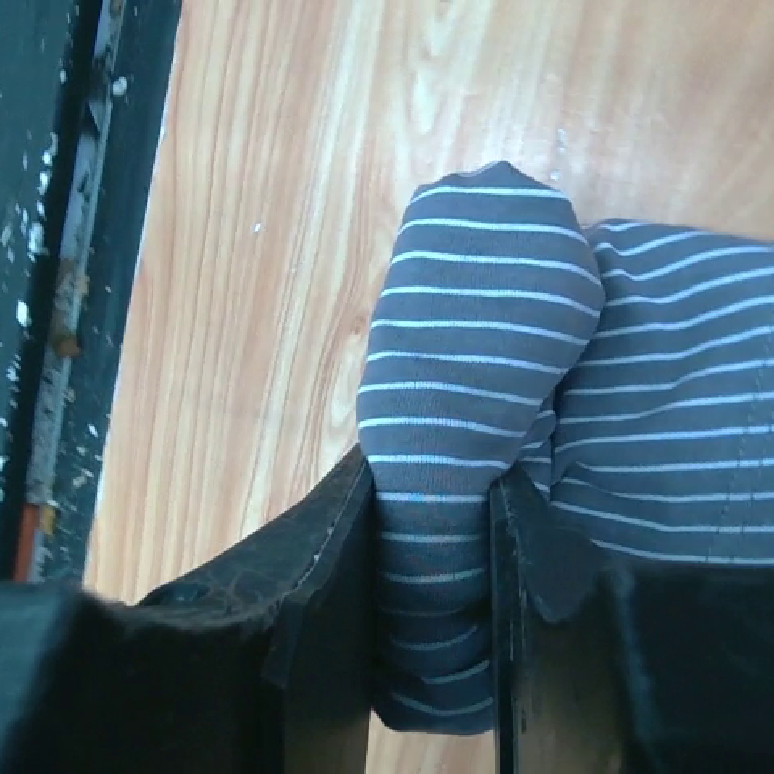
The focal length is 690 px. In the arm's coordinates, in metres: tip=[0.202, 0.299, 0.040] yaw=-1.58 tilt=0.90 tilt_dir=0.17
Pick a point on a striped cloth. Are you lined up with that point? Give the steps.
Striped cloth: pixel (621, 353)
Going straight down, the gripper lands at: (437, 466)
Gap right in the image ≈ 0.039 m
Gap up in the image ≈ 0.024 m
Image right, in the arm's axes = (cos(yaw), sin(yaw)) = (cos(-1.58), sin(-1.58)) = (-0.009, -1.000)
Image up, in the arm's axes = (-sin(yaw), cos(yaw)) = (1.000, -0.009)
Move = gap right · image right + gap up · image up = 0.039 · (-0.009, -1.000) + 0.024 · (1.000, -0.009) = (0.024, -0.039) m
Goal = tip + move = (0.202, 0.299) + (0.024, -0.039) = (0.226, 0.260) m
Length of the move = √(0.024² + (-0.039)²) = 0.046 m
Lined up (within 0.02 m)? 0.046 ≥ 0.02, so no
